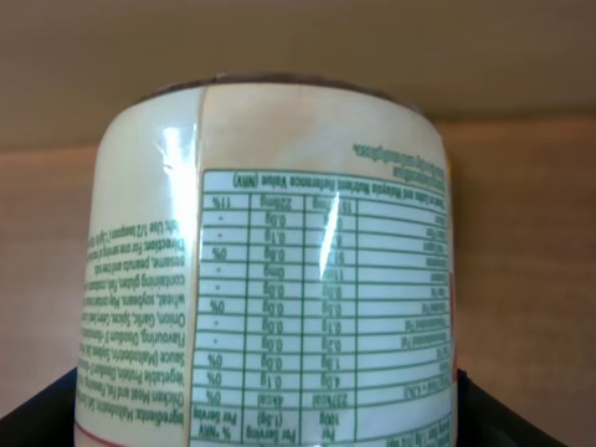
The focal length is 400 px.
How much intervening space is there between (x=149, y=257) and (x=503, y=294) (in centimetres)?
25.4

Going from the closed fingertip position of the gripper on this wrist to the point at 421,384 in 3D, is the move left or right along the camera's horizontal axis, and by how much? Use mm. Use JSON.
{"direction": "right", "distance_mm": 27}

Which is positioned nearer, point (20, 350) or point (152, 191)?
point (152, 191)

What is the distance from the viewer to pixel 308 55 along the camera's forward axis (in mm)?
263

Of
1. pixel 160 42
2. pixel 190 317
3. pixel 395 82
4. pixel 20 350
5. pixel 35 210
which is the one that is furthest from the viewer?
pixel 35 210

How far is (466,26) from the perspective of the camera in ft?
0.776

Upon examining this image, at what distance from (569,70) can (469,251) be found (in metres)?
0.128

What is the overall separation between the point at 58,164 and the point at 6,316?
5.81 inches

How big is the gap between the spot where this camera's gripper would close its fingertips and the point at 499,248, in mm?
226

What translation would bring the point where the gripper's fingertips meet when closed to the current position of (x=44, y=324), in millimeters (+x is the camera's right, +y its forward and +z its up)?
(-198, 215, -48)

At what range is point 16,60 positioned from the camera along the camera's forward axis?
10.96 inches

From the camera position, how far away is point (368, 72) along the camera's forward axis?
0.902 feet

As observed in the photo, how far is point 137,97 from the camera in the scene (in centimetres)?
31.3

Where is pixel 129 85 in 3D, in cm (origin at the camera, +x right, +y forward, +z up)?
(-12.9, 29.8, 10.6)

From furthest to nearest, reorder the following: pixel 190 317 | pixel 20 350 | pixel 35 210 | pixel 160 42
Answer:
pixel 35 210 → pixel 20 350 → pixel 160 42 → pixel 190 317

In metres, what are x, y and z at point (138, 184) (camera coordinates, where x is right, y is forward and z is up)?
(-0.025, 0.062, 0.006)

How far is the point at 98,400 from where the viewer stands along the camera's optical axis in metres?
0.059

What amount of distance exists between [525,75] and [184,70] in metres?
0.228

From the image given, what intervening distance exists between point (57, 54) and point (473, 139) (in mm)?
307

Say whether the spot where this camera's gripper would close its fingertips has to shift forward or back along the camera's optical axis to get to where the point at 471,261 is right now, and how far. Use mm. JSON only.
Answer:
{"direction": "forward", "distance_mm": 178}

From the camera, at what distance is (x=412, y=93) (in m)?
0.292

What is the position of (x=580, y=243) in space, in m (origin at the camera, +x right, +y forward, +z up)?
(0.176, 0.265, -0.013)

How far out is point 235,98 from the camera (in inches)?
2.36

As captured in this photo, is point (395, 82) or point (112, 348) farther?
point (395, 82)

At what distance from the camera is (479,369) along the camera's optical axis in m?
0.247

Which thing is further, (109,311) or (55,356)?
(55,356)
